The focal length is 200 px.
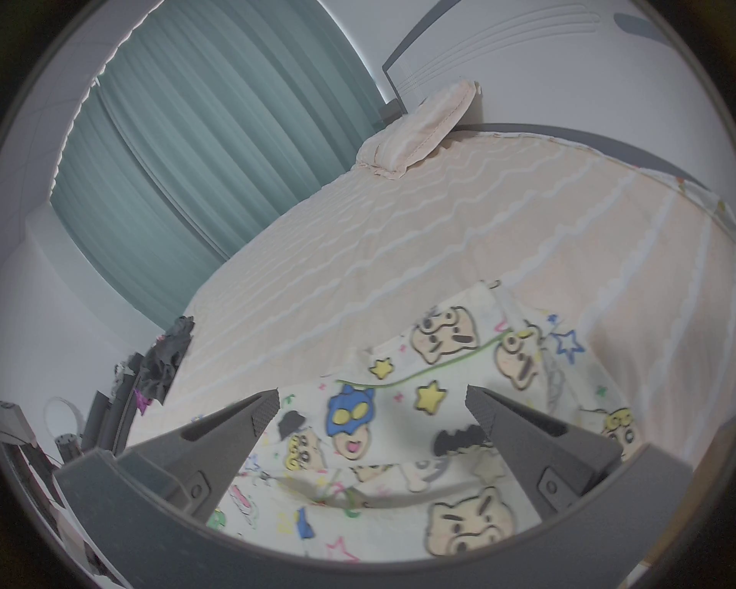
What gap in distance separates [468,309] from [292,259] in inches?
17.70

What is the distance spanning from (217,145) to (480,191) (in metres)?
1.68

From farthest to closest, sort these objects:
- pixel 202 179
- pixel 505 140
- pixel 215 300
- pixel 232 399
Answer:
pixel 202 179 → pixel 215 300 → pixel 505 140 → pixel 232 399

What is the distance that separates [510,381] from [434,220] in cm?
24.7

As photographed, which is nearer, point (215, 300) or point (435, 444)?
point (435, 444)

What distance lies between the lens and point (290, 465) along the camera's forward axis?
12.7 centimetres

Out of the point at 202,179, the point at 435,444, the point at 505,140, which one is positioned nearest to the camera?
the point at 435,444

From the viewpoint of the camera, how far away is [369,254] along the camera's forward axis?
30.6 centimetres

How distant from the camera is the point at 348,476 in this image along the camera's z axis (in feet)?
0.39

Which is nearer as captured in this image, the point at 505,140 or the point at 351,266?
the point at 351,266

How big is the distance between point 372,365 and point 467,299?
0.314ft

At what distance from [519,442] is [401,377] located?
96 millimetres

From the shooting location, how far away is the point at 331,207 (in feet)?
2.07

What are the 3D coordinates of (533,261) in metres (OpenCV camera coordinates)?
(0.161, -0.033, 0.156)

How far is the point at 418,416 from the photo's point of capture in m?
0.11

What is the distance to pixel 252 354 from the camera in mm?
297

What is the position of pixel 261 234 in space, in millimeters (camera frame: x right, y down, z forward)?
(-666, -381, 1131)

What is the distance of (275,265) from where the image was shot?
20.86 inches

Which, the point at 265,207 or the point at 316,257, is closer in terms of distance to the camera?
the point at 316,257

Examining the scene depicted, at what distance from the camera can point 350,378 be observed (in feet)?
0.51

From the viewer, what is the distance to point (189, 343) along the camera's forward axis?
1.728ft

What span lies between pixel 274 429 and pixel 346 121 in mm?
1685

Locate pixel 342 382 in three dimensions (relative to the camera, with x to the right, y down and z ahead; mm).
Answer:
(-21, 72, 156)
